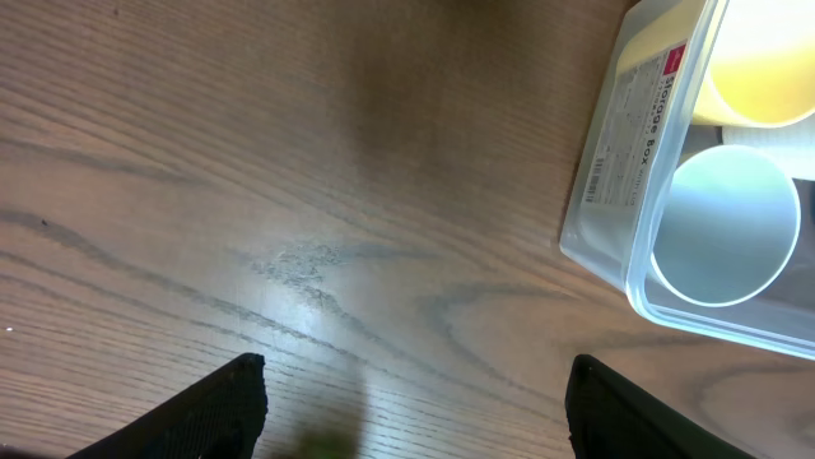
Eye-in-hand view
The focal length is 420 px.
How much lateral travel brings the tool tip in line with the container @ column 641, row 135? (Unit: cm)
11 cm right
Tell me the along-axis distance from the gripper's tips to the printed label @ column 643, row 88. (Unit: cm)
14 cm
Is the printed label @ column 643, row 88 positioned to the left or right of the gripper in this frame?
right
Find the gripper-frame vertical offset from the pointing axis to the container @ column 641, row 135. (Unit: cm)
3 cm up
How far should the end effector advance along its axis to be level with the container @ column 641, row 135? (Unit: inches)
5 in
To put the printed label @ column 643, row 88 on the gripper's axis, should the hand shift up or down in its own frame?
up
